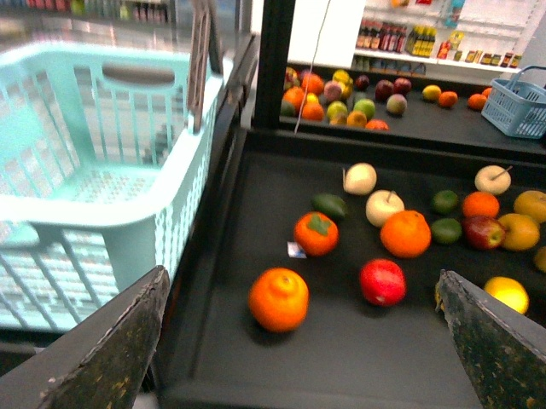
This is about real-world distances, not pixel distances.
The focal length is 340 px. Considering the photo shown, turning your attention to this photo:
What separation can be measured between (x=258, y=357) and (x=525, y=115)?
141.2 cm

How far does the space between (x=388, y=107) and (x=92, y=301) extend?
1.362 metres

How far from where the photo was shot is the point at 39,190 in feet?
1.460

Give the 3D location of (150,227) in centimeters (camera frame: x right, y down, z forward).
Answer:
(-8.2, 1.3, 22.8)

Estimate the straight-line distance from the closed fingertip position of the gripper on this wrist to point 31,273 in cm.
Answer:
24.5

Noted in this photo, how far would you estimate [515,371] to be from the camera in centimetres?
7.3

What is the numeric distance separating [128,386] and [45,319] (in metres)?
0.277

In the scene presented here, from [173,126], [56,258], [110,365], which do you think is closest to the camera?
[110,365]

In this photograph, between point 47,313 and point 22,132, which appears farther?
point 22,132

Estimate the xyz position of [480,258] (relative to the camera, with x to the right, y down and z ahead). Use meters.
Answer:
(0.447, 0.108, 0.724)

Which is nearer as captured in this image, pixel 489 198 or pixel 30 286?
pixel 30 286

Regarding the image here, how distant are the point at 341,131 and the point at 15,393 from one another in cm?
103.8

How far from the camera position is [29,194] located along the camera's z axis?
0.426 meters

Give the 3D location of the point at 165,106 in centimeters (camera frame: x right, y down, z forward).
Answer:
(-15.7, -15.0, 50.2)

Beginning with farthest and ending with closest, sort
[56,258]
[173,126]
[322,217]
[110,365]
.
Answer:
[322,217] > [173,126] > [56,258] > [110,365]

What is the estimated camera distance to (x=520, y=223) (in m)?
0.748

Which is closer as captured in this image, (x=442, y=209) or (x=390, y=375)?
(x=390, y=375)

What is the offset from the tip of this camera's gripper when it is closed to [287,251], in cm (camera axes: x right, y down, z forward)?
(2.0, 6.5, 57.3)

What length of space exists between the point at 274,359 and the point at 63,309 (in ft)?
1.009

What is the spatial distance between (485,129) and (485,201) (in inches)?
29.36

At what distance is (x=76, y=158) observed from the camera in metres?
0.524

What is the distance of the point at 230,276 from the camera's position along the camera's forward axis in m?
0.608

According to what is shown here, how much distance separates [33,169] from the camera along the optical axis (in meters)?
0.431

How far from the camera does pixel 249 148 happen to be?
0.979 meters

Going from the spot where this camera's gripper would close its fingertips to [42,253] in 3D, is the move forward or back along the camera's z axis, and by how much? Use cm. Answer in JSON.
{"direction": "forward", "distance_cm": 13.6}

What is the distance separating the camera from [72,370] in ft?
0.201

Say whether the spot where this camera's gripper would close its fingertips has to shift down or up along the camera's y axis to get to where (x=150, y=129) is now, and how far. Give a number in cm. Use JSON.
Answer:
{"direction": "up", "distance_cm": 14.4}
